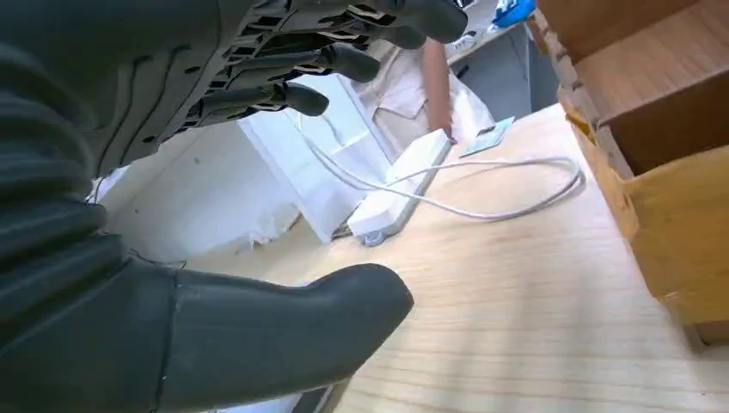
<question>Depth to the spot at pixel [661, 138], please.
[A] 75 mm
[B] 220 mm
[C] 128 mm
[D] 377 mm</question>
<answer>C</answer>
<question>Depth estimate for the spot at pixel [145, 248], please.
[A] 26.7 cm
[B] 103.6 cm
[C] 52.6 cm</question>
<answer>B</answer>
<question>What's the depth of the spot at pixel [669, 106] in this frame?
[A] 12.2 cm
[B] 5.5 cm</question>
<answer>A</answer>
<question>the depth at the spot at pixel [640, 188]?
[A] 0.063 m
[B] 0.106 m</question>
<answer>B</answer>
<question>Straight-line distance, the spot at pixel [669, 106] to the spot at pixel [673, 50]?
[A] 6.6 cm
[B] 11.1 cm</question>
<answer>B</answer>
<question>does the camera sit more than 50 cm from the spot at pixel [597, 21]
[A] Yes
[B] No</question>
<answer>B</answer>
